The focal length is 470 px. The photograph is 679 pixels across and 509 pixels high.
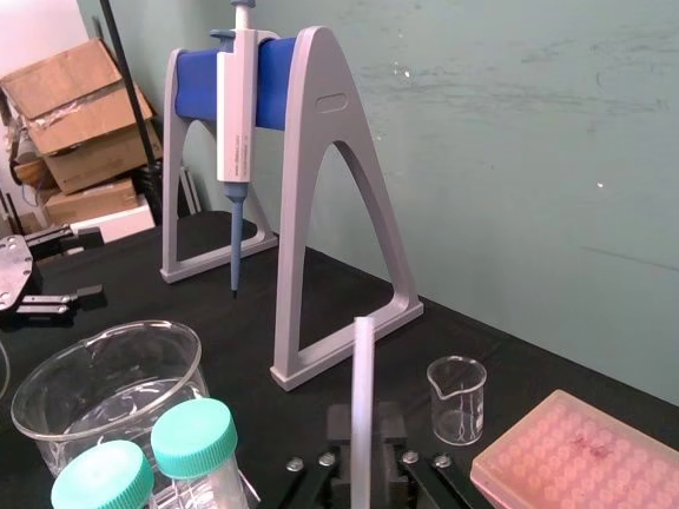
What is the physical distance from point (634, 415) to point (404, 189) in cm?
57.1

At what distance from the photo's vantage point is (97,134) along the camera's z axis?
5.160ft

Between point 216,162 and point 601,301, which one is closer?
point 601,301

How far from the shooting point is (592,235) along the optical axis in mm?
595

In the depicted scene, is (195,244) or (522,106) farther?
(195,244)

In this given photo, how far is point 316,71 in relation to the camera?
32.3cm

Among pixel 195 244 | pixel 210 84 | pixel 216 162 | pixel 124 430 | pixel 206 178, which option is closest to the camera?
pixel 124 430

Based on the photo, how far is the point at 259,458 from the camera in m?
0.328

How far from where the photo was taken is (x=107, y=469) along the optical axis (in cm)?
17.9

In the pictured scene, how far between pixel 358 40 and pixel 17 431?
0.728 metres

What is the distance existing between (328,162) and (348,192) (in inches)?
3.20

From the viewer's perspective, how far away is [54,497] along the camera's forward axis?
0.555 feet

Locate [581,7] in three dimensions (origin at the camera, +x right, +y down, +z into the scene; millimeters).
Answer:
(268, -274, 510)

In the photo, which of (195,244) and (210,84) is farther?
(195,244)

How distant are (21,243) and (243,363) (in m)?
0.214

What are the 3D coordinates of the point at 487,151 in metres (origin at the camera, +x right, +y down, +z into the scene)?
(0.215, -0.150, 0.673)

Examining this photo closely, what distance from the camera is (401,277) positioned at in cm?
44.2

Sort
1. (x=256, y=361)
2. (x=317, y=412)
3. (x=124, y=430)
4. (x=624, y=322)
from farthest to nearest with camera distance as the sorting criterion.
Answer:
(x=624, y=322), (x=256, y=361), (x=317, y=412), (x=124, y=430)

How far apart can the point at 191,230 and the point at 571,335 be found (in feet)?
1.994

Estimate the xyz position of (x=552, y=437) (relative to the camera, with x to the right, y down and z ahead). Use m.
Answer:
(0.116, 0.100, 0.252)

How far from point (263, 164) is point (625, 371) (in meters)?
0.957

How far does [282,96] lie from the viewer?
0.358 meters

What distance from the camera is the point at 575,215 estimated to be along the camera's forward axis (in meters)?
0.602
